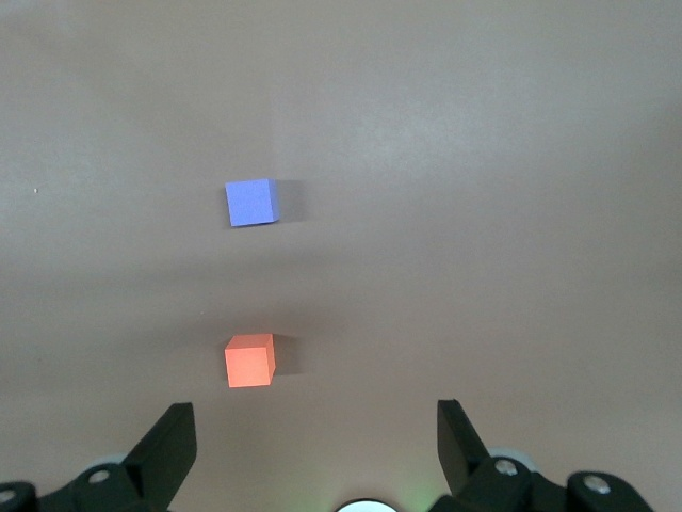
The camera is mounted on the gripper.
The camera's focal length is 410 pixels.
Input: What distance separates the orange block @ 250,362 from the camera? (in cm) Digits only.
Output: 61.0
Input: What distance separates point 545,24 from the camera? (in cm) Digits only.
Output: 58.2
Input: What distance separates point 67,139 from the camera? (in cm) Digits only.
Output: 61.3
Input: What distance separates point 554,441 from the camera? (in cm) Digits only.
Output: 69.5
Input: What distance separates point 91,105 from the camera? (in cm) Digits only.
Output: 60.5
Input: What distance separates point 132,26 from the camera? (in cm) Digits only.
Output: 58.6
